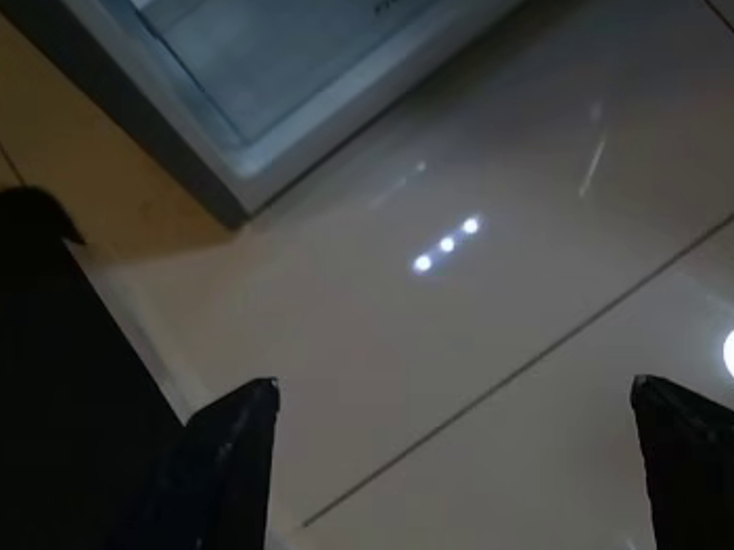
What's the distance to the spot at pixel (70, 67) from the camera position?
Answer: 47.8 centimetres
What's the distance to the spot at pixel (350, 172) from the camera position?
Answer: 76.2 centimetres
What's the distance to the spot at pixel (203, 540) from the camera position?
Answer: 7.5 centimetres
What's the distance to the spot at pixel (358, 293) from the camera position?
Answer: 73.6 centimetres
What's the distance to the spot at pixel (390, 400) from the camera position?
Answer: 71.1 centimetres
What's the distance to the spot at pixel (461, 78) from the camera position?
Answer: 76.8 centimetres
